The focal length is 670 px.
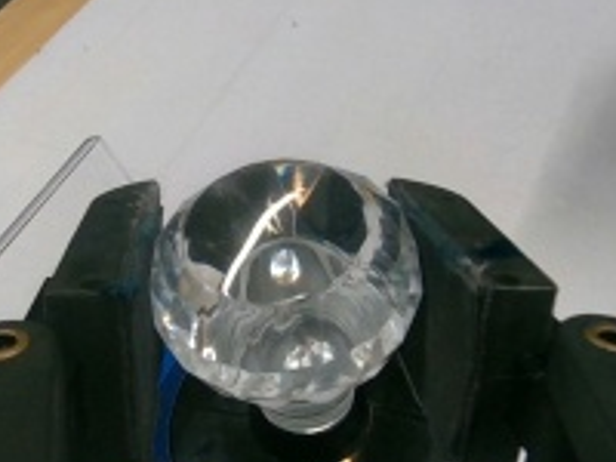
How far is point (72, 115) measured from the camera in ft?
1.345

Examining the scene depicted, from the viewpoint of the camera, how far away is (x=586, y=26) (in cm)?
42.6

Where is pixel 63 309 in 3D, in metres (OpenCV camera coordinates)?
(-0.029, 0.009, 0.076)

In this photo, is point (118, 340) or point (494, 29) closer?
point (118, 340)

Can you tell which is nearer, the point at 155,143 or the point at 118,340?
the point at 118,340

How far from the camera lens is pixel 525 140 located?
0.368 meters

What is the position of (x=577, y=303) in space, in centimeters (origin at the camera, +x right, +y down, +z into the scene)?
(11.6, 3.2, 30.0)

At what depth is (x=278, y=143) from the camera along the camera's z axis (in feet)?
1.251

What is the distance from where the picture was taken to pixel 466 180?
1.155 feet

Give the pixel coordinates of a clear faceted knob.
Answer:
[284, 281]

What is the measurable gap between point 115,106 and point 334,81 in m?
0.135

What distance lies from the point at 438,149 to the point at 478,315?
0.296 metres

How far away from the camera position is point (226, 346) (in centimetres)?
8.4

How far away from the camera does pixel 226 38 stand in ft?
1.474

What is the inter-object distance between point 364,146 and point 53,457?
0.327 metres

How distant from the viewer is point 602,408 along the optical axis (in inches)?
2.67

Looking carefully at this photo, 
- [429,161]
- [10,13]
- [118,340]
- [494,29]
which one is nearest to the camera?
[118,340]

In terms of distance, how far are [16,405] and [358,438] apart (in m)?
0.060
